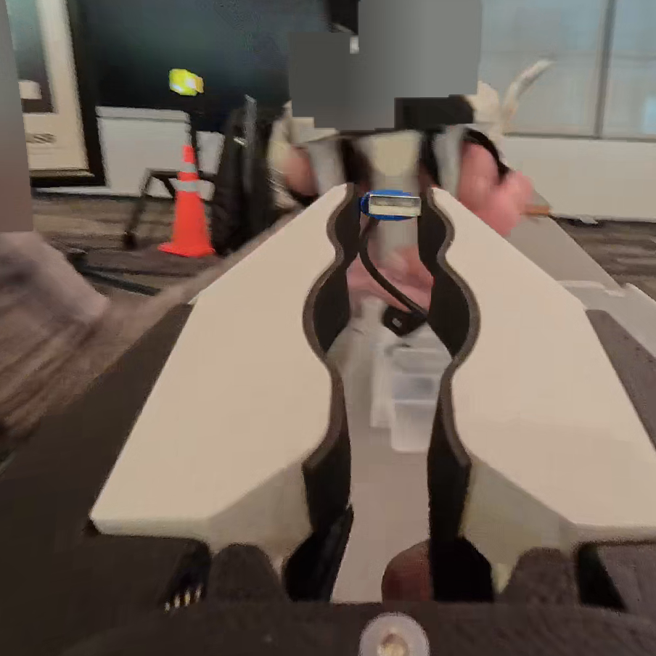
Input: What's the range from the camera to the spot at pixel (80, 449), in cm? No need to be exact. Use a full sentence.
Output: The depth of the spot at pixel (80, 449) is 8 cm.
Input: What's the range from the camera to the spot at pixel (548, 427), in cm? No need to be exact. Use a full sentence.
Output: The depth of the spot at pixel (548, 427) is 7 cm.
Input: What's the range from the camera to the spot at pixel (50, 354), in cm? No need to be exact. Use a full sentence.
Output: The depth of the spot at pixel (50, 354) is 44 cm.
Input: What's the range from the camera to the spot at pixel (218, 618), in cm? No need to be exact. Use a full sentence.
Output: The depth of the spot at pixel (218, 618) is 6 cm.
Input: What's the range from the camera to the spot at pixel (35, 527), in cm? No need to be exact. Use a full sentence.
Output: The depth of the spot at pixel (35, 527) is 7 cm.
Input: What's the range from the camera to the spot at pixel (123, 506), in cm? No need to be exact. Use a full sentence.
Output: The depth of the spot at pixel (123, 506) is 7 cm.
